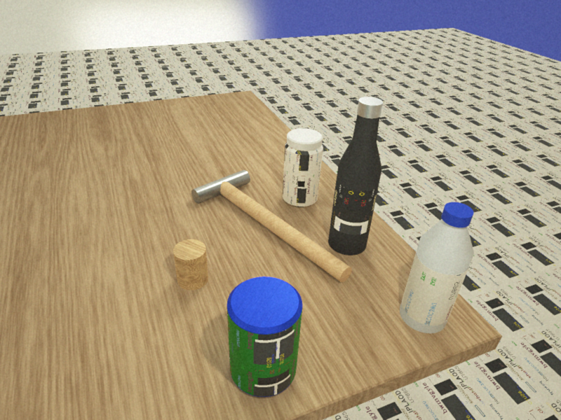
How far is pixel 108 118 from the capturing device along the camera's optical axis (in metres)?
1.018

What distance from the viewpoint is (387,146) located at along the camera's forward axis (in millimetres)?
2721

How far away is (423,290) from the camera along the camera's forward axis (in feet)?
1.615

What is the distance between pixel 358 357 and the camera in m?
0.491

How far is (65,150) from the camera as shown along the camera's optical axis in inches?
34.60

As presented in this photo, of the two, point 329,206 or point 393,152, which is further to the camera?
point 393,152

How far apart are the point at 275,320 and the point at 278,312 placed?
10 millimetres

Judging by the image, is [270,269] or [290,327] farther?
[270,269]

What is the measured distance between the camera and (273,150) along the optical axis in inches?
35.93

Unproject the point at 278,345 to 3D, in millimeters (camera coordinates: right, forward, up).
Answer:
(-2, 397, -128)

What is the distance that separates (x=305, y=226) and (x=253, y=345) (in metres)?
0.323

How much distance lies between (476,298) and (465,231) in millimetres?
1358

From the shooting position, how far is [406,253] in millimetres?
648

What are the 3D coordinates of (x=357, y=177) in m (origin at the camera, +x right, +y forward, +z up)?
(0.103, 0.561, 0.043)

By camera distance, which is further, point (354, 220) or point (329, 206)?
point (329, 206)

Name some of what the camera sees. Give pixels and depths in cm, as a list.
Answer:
- bottle [357, 183]: 56.6 cm
- hammer [271, 222]: 66.3 cm

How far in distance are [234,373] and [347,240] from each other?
0.870 ft

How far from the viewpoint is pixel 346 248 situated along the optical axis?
631 mm
